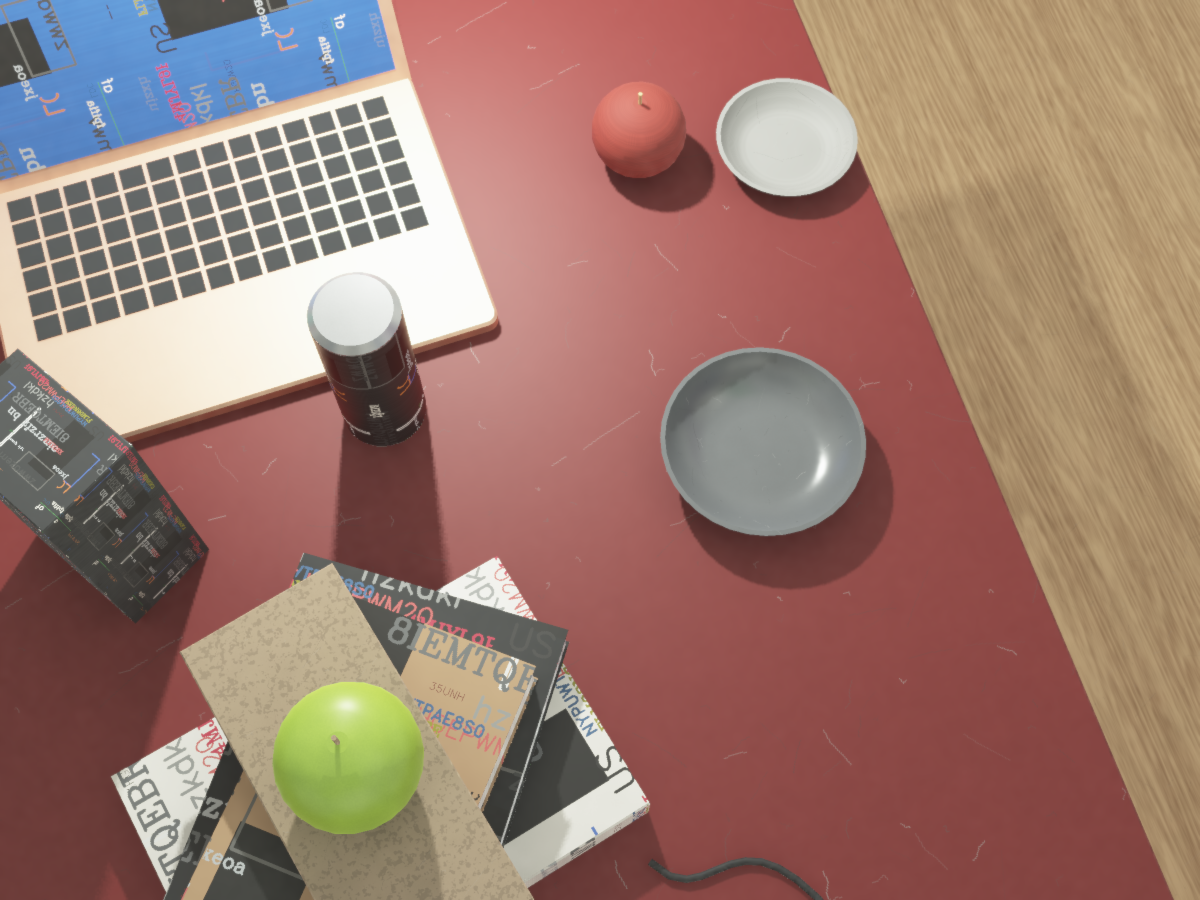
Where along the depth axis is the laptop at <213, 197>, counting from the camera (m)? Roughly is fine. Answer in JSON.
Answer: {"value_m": 0.98}
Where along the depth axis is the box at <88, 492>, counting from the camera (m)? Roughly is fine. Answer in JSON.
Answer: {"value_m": 0.74}
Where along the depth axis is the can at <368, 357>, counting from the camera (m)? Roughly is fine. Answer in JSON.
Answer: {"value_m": 0.81}
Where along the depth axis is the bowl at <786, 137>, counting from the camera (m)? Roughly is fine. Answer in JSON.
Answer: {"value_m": 1.01}
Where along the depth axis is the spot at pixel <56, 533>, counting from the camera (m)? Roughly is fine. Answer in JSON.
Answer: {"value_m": 0.74}
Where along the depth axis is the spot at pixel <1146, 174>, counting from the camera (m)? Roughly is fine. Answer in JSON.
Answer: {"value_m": 1.95}
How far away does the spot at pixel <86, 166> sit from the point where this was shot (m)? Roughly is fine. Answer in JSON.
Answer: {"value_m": 0.99}
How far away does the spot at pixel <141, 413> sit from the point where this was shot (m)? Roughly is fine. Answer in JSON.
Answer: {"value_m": 0.92}
